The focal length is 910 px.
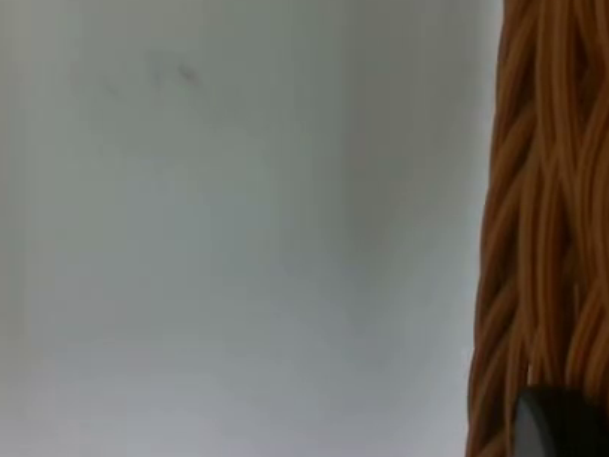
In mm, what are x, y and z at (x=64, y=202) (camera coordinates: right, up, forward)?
(-66, 7, 247)

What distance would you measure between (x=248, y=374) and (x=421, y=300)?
71 millimetres

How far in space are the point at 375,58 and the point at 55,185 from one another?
11.2 cm

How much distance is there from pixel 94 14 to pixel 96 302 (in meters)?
0.080

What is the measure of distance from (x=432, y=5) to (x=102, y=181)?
4.99 inches

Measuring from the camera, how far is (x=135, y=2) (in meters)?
0.248

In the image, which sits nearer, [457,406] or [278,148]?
[278,148]

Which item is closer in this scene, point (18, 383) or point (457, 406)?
point (18, 383)

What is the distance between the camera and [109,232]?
25.6 centimetres

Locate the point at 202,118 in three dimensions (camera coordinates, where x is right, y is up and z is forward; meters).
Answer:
(-0.030, 0.032, 0.266)

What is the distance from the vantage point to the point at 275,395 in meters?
0.297

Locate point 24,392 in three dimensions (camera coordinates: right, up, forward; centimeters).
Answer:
(-7.7, -4.5, 25.0)

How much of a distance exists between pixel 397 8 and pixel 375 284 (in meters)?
0.092

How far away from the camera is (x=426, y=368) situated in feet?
1.083

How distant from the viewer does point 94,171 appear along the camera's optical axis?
25.0 centimetres

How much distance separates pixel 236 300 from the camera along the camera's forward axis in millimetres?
283

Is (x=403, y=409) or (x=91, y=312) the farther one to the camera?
(x=403, y=409)

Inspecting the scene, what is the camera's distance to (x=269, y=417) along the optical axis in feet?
0.975

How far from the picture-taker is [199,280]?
0.274 m

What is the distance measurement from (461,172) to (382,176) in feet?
0.112

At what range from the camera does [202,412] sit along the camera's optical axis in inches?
11.14
